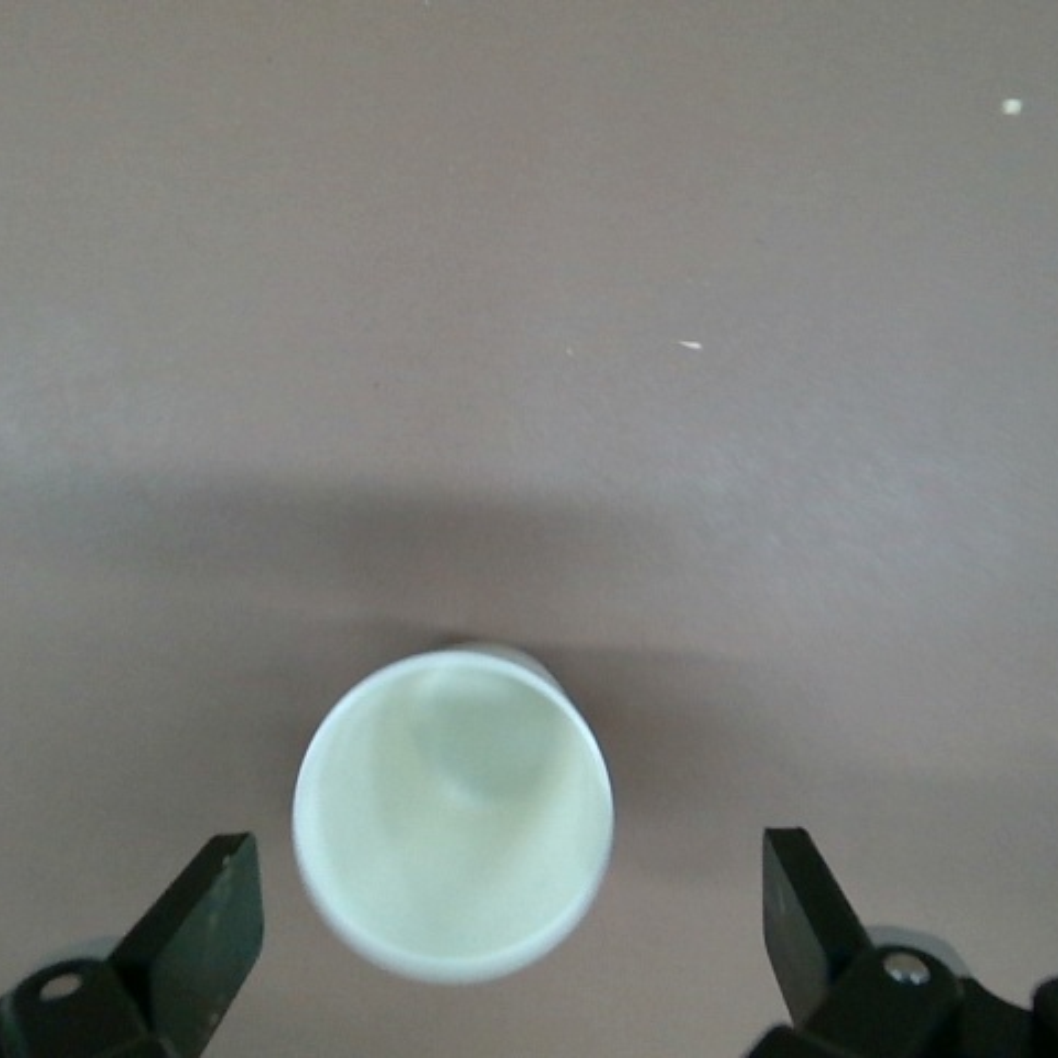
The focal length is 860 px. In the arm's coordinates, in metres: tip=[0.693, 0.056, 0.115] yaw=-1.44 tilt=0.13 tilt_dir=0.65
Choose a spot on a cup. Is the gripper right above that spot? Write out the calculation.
Cup: at (452, 803)
Going straight down, the gripper lands at: (554, 713)
Error right in the picture ≈ -0.033 m
Error up in the picture ≈ -0.029 m
Picture right, in the arm's axes = (cos(yaw), sin(yaw)) = (cos(-1.44), sin(-1.44)) = (0.130, -0.991)
Picture up, in the arm's axes = (-sin(yaw), cos(yaw)) = (0.991, 0.130)
Move = error right · picture right + error up · picture up = -0.033 · (0.130, -0.991) + (-0.029) · (0.991, 0.130) = (-0.033, 0.029) m
New position = tip + move = (0.693, 0.056) + (-0.033, 0.029) = (0.660, 0.085) m
Distance to move = √((-0.033)² + 0.029²) = 0.044 m
Lined up (within 0.02 m)? 0.044 ≥ 0.02, so no
